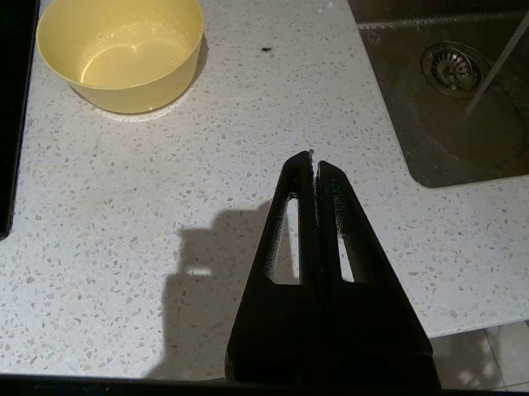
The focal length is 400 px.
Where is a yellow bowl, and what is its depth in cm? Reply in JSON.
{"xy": [122, 22], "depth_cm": 35.0}
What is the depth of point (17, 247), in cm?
25.8
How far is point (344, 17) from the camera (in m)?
0.373
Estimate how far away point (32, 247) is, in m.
0.258
